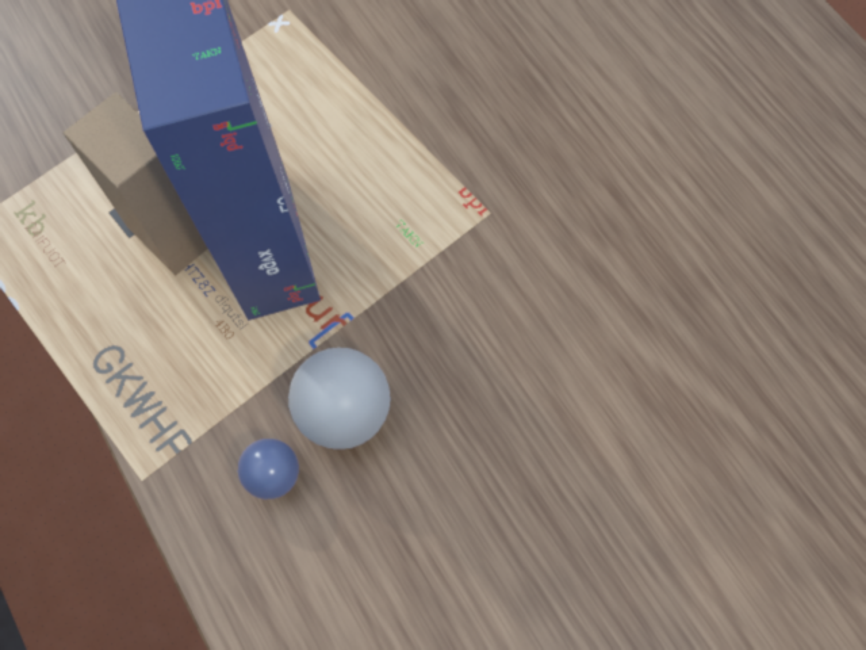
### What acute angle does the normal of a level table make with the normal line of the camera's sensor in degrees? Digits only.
23

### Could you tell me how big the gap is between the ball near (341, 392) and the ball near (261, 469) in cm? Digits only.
1.3

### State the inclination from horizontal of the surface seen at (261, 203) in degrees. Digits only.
90

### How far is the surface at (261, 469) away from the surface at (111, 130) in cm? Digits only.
23.5

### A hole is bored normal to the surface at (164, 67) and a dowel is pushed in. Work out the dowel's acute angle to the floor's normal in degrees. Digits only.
0

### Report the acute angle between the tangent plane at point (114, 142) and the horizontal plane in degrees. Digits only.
0

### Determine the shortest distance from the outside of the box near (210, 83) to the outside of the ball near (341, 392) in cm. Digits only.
5.4

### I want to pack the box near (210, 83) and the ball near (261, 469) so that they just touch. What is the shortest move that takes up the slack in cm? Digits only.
9.7

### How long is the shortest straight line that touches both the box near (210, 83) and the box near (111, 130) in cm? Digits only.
0.6

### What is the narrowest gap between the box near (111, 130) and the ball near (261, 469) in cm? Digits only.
15.2

